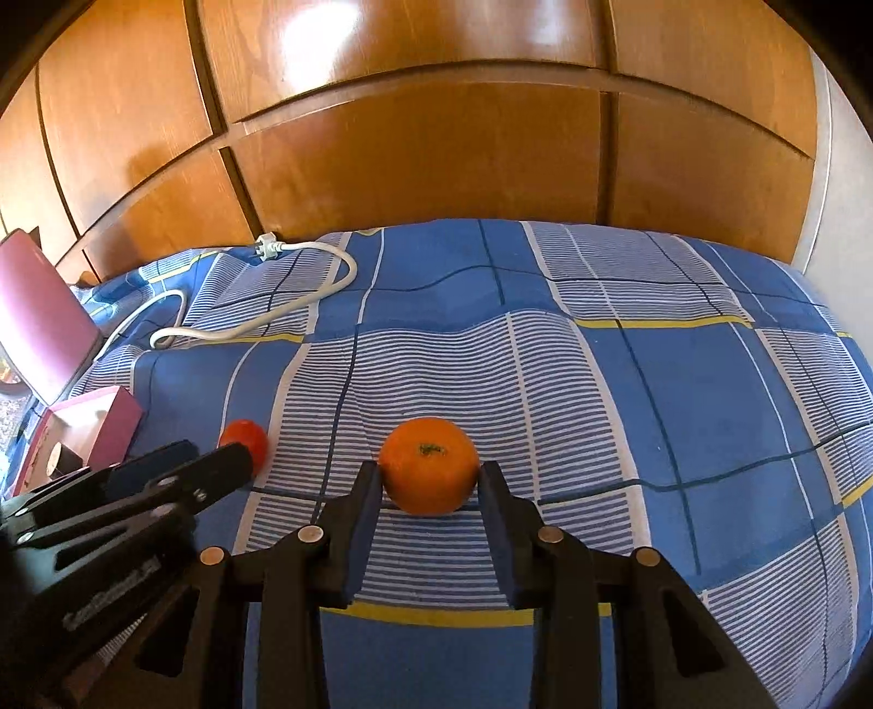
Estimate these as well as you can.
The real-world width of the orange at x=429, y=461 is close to 3.5 cm.
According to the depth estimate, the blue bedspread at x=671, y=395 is 14.2 cm from the camera.
